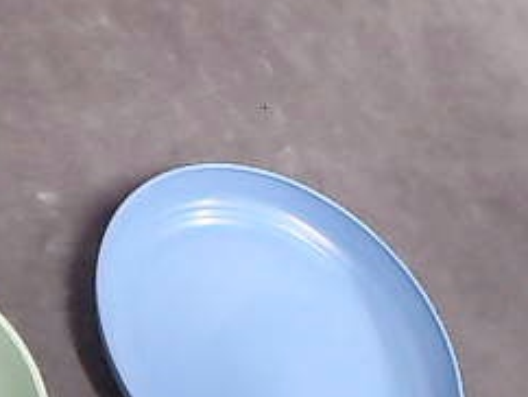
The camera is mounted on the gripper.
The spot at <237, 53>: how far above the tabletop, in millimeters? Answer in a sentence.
Relative to the tabletop, the height of the spot at <237, 53> is 0 millimeters.
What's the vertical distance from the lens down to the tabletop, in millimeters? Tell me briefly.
The lens's height over the tabletop is 350 millimeters.
